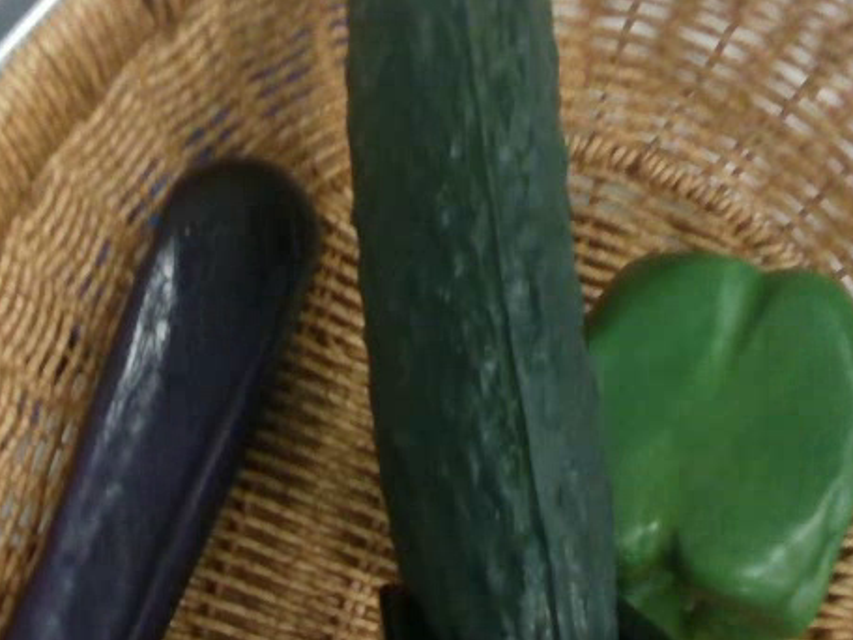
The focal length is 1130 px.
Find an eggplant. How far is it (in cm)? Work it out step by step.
Position in the image: (210, 315)
Opposite edges: (55, 518), (190, 574)
Size in pixels = sqrt((190 - 55)**2 + (574 - 518)**2) = 146 px
Physical size ~ 3.1 cm
Distance from the camera = focal length * physical size / size in pixels = 1130 * 3.1 / 146 = 24.0 cm
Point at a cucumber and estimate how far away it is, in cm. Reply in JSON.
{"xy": [483, 399], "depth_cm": 14.6}
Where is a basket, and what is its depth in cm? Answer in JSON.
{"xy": [737, 126], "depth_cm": 27.8}
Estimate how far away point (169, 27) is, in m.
0.27
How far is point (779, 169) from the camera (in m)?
0.28
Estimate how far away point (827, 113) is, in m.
0.27
